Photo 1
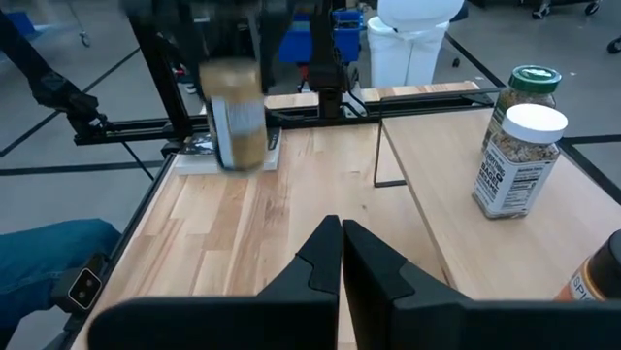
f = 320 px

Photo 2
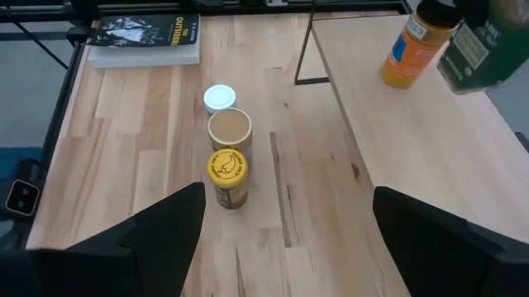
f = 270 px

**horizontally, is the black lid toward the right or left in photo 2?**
right

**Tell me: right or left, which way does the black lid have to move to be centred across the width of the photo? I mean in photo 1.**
left

